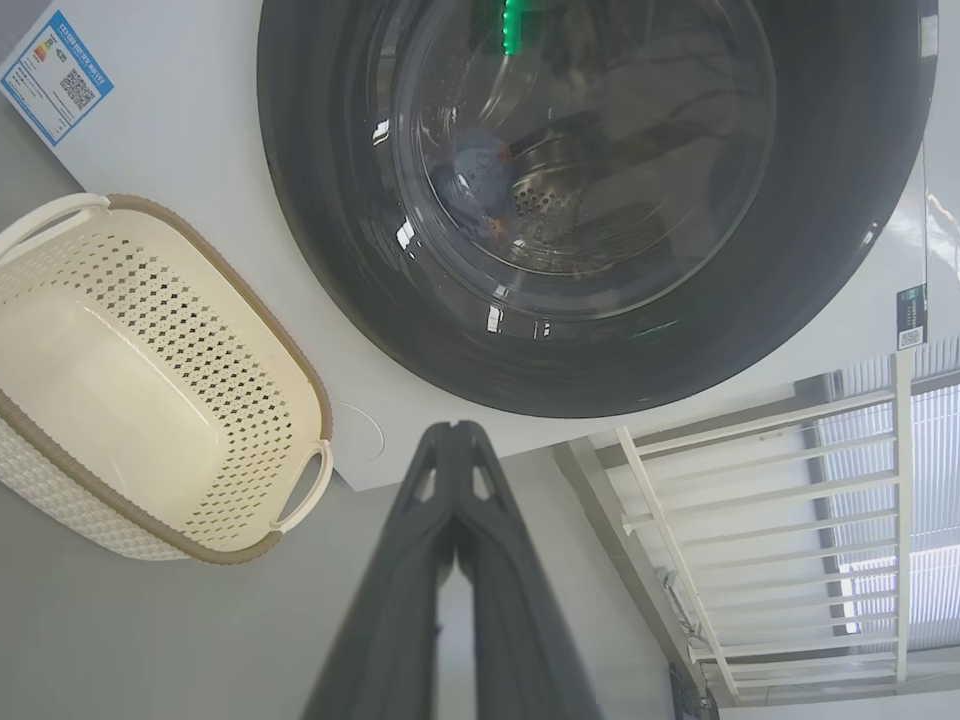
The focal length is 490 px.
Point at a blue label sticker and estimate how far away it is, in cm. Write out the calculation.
Position in the image: (56, 83)
Opposite edges: (28, 45), (85, 113)
Span in pixels = sqrt((85 - 28)**2 + (113 - 45)**2) = 89 px
Physical span ~ 6.8 cm
Distance = focal length * physical span / span in pixels = 490 * 6.8 / 89 = 37.4 cm
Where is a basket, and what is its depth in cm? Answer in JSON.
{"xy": [123, 386], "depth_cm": 46.2}
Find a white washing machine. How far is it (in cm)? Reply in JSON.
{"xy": [719, 226], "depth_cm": 38.7}
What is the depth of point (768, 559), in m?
1.617
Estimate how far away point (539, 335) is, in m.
0.451
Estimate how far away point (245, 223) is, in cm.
44.7
